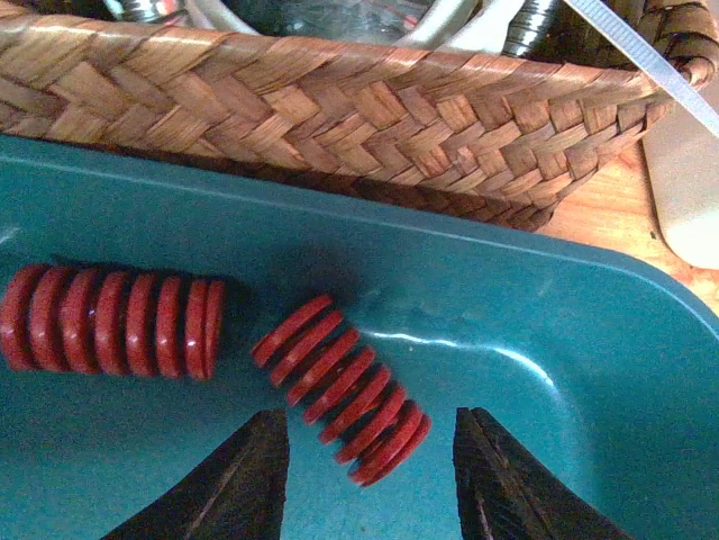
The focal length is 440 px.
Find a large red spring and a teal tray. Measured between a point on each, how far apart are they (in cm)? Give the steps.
Large red spring: at (312, 357), depth ≈ 12.6 cm
Teal tray: at (588, 351), depth ≈ 14.3 cm
Offset in the image plane ≈ 8.8 cm
Depth offset = 14.3 − 12.6 = 1.7 cm
Distance = √(offset in the image plane² + depth offset²) = √(8.8² + 1.7²) = 9.0 cm
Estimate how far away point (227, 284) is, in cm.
13.1
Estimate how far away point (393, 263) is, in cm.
11.5
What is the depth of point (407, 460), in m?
0.15
